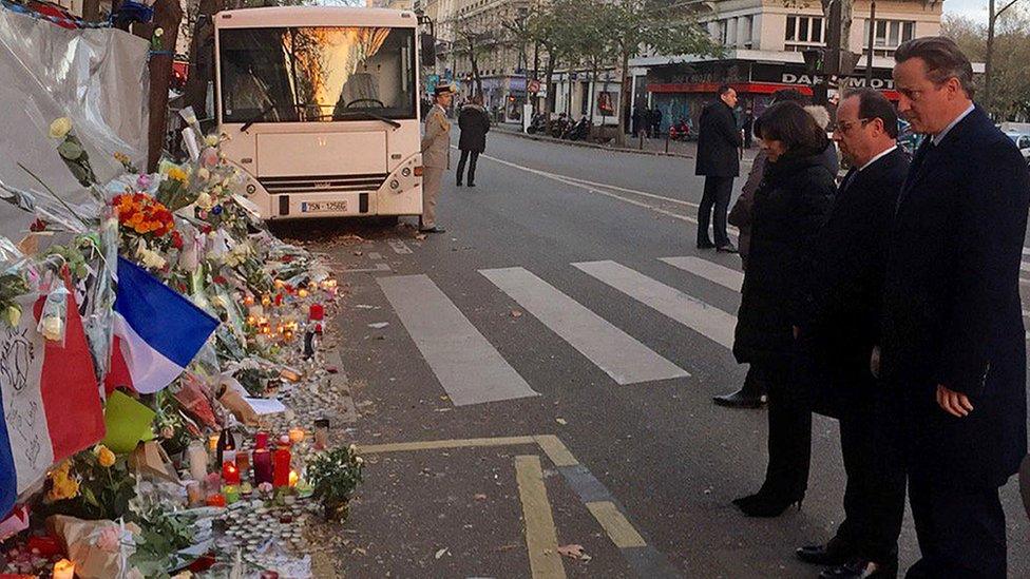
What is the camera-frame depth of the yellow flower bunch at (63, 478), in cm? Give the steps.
Opposite edges: (65, 460), (65, 500)
Physical size across the view ≈ 14.0 cm
Size in pixels = 500 - 460 = 40 px
Focal length ≈ 1090 px
Depth = focal length · physical size / size in pixels = 1090 · 14.0 / 40 = 381.5 cm
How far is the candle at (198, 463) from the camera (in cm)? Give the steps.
Opposite edges: (195, 440), (202, 481)
Physical size across the view ≈ 18.3 cm
Size in pixels = √((202 - 195)² + (481 - 440)²) = 42 px
Depth = focal length · physical size / size in pixels = 1090 · 18.3 / 42 = 474.9 cm
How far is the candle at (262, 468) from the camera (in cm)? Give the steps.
Opposite edges: (262, 449), (264, 482)
Physical size across the view ≈ 15.4 cm
Size in pixels = √((264 - 262)² + (482 - 449)²) = 33 px
Depth = focal length · physical size / size in pixels = 1090 · 15.4 / 33 = 508.7 cm
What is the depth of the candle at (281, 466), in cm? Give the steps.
Opposite edges: (282, 445), (281, 487)
Physical size across the view ≈ 19.4 cm
Size in pixels = √((282 - 281)² + (487 - 445)²) = 42 px
Depth = focal length · physical size / size in pixels = 1090 · 19.4 / 42 = 503.5 cm
